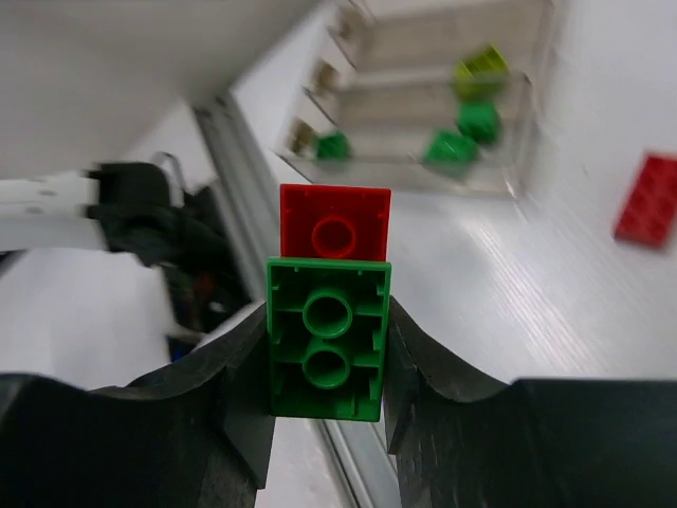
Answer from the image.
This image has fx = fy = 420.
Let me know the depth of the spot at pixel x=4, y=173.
about 622 millimetres
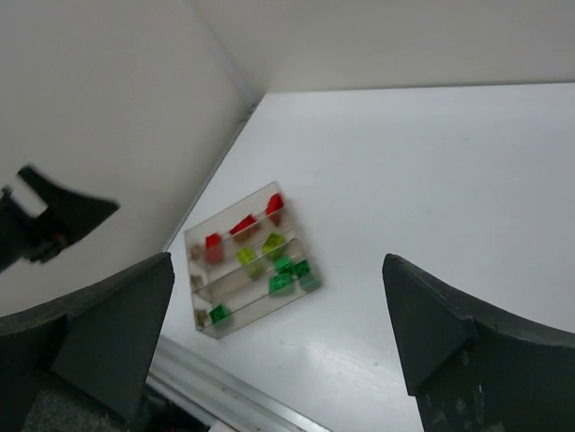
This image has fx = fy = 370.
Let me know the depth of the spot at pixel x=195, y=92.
about 951 millimetres
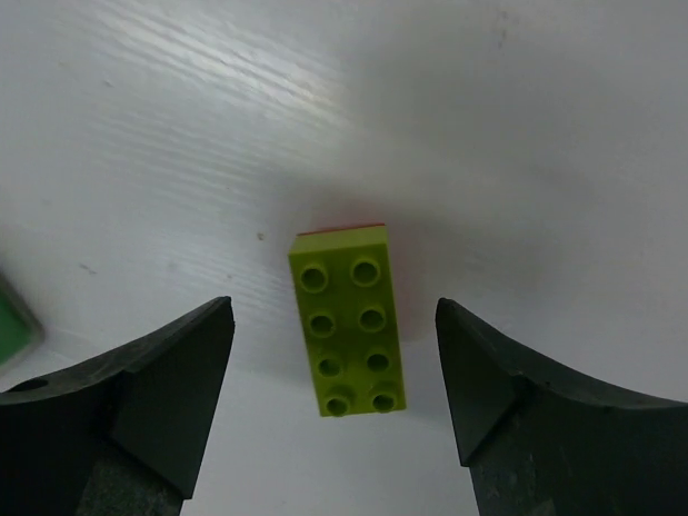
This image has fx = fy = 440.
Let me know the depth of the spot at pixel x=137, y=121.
about 162 millimetres
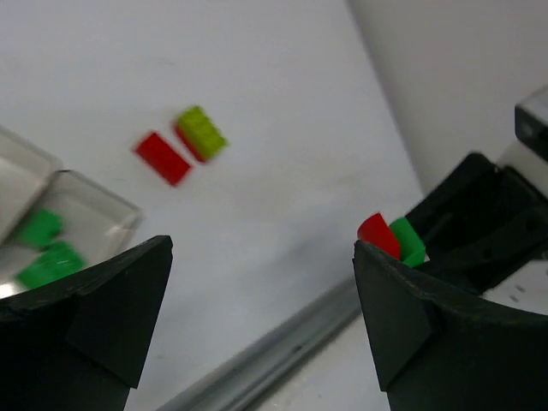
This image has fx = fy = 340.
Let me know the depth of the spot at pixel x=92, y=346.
about 87 millimetres
